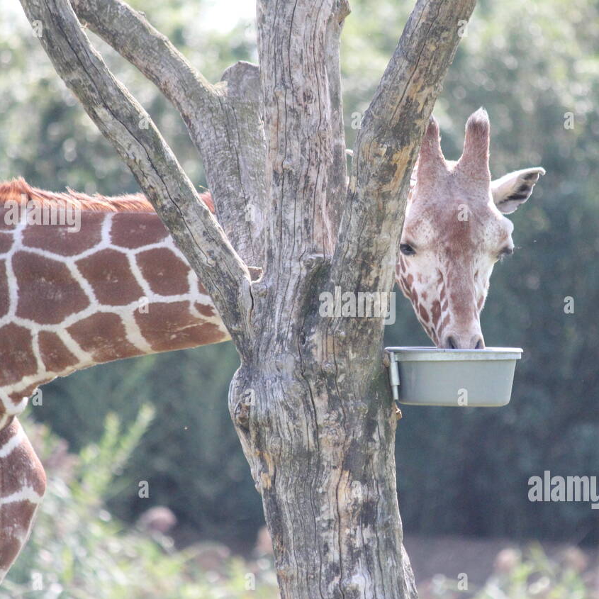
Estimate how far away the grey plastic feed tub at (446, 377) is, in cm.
512.5
